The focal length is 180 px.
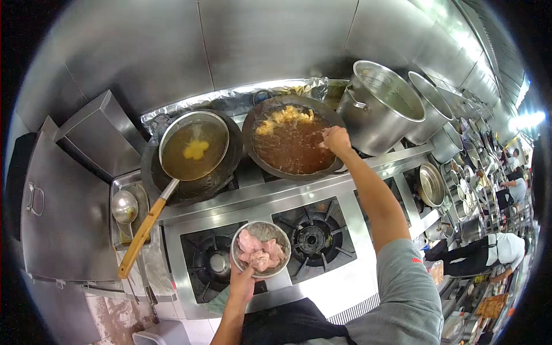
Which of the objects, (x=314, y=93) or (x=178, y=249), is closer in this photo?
(x=178, y=249)

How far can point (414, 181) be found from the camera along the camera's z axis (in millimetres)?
820

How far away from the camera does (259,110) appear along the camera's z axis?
2.284ft

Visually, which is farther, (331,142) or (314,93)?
(314,93)

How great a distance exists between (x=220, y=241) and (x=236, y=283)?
1.106 ft

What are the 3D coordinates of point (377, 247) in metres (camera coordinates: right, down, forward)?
(0.211, 0.137, 0.300)

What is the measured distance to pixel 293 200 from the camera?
852 millimetres

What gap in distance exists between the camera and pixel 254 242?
48.6 centimetres

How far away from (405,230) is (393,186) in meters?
0.647

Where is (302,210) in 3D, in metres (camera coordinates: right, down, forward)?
(0.117, 0.129, 0.737)

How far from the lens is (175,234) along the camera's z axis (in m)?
0.644

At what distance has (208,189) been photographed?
55.1cm

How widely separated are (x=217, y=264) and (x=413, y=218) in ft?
3.397

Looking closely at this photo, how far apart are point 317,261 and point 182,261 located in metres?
0.568

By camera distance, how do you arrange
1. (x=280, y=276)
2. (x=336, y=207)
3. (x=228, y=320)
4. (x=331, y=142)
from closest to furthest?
(x=228, y=320) → (x=331, y=142) → (x=280, y=276) → (x=336, y=207)

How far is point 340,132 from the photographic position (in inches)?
20.29

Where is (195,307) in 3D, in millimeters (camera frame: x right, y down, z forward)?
(-332, 529, 536)

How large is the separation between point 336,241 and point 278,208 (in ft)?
1.026

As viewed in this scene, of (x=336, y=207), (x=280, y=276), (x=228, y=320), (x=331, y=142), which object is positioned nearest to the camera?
(x=228, y=320)

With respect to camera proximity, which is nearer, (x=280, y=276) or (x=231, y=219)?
(x=280, y=276)

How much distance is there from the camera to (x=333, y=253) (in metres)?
0.672

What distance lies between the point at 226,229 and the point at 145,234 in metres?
0.348

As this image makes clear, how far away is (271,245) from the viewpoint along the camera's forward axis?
48.0 cm
